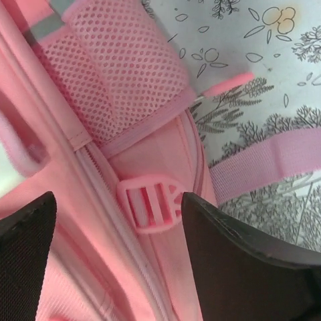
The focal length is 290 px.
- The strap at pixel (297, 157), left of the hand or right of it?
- Right
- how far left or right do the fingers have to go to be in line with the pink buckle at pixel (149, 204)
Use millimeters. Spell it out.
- Right seventeen millimetres
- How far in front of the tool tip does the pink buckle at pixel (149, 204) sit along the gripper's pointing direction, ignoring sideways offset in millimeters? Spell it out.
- Eight millimetres
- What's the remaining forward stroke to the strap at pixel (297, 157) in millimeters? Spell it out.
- Thirty-one millimetres
